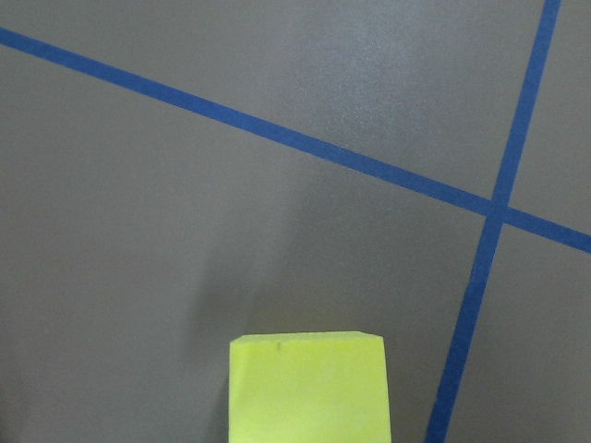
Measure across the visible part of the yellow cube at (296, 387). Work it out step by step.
Real size: about 5.9 cm
Edges: (229, 387), (386, 387)
Apparent size = 386 - 229 = 157 px
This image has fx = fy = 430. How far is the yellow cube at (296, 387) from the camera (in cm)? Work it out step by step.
Distance from the camera = focal length * real size / apparent size = 430 * 5.9 / 157 = 16.2 cm
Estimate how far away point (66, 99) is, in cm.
24.5
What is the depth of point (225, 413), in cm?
21.3
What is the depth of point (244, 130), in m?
0.245
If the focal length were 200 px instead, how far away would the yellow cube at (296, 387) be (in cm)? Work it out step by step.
Distance from the camera = focal length * real size / apparent size = 200 * 5.9 / 157 = 7.5 cm
